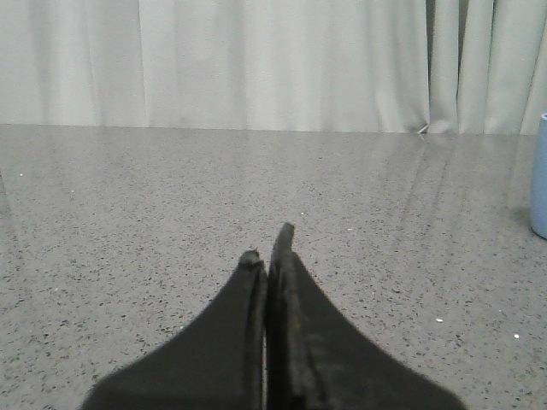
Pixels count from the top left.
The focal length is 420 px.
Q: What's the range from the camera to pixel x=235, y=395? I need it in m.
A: approx. 0.055 metres
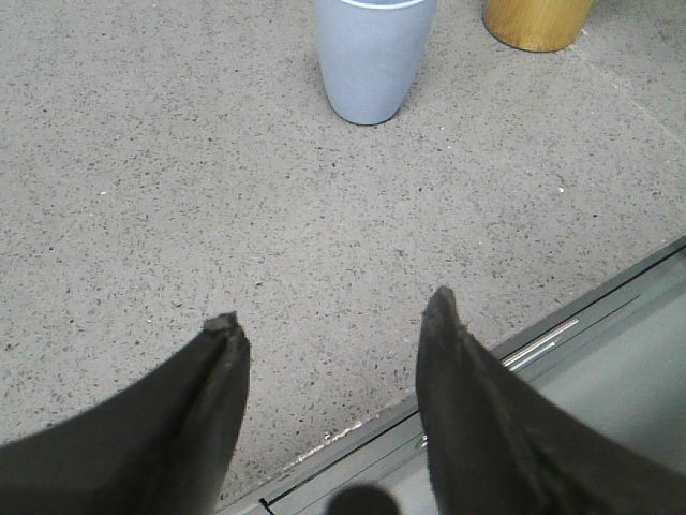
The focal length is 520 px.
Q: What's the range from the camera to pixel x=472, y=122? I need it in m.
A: approx. 0.394 metres
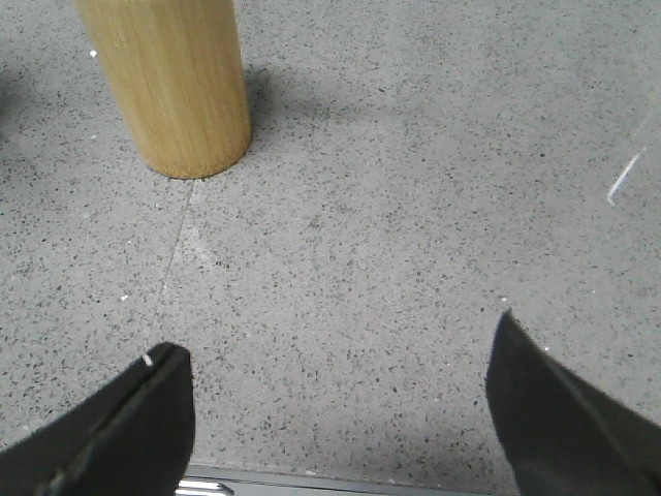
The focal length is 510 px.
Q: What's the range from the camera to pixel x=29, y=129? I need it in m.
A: approx. 0.369 metres
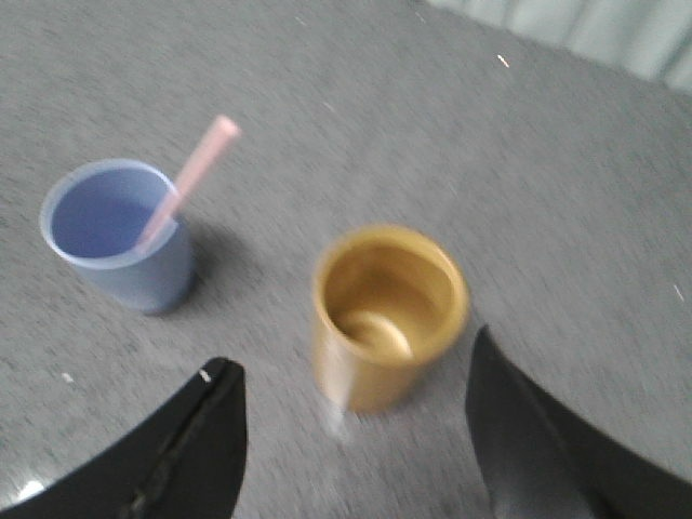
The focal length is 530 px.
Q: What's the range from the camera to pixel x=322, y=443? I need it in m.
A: approx. 0.369 metres
